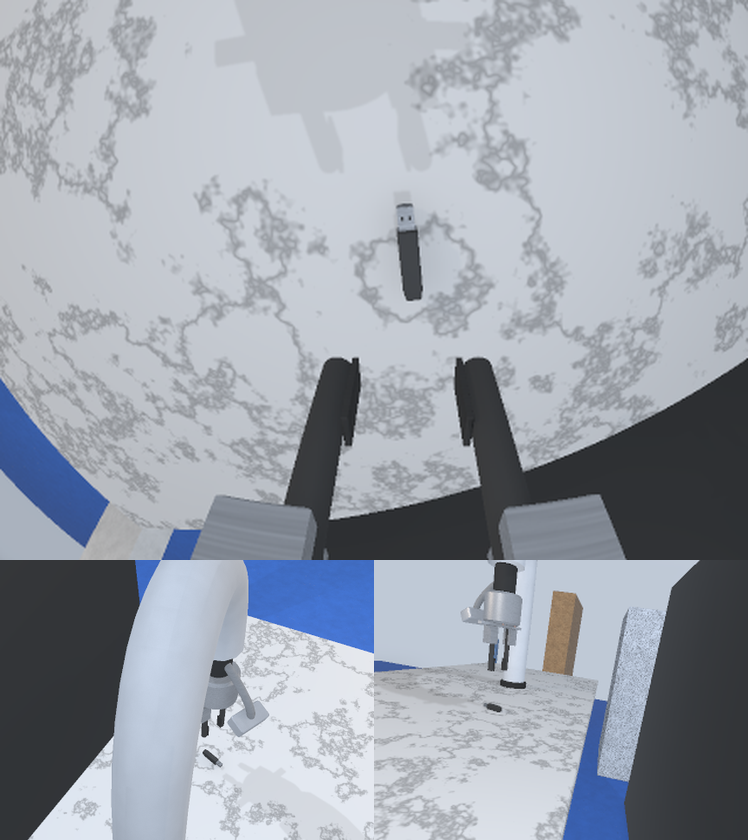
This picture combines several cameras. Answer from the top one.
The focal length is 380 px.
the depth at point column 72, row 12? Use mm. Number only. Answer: 143
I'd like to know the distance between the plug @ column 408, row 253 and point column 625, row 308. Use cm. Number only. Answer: 14.5
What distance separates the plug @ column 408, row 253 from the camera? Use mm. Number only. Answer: 182
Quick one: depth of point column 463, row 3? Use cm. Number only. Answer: 14.1
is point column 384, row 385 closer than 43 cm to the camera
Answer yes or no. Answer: yes
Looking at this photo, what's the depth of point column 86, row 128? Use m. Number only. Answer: 0.175
